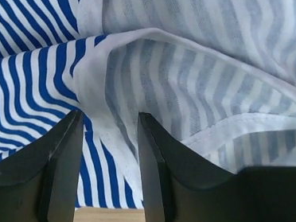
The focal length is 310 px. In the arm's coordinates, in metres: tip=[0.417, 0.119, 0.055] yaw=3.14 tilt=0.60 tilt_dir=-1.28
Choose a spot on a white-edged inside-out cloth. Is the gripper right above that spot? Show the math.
White-edged inside-out cloth: pixel (216, 49)
Spot straight below the gripper: (108, 117)
Error right in the picture ≈ 0.047 m
Error up in the picture ≈ 0.034 m
Picture right, in the arm's axes = (cos(yaw), sin(yaw)) = (cos(3.14), sin(3.14)) = (-1.000, 0.002)
Picture up, in the arm's axes = (-sin(yaw), cos(yaw)) = (-0.002, -1.000)
Move = error right × picture right + error up × picture up = 0.047 × (-1.000, 0.002) + 0.034 × (-0.002, -1.000) = (-0.047, -0.034) m
New position = tip + move = (0.417, 0.119) + (-0.047, -0.034) = (0.370, 0.085) m
Distance to move = √((-0.047)² + (-0.034)²) = 0.058 m
Lined up (within 0.02 m)? 0.058 ≥ 0.02, so no
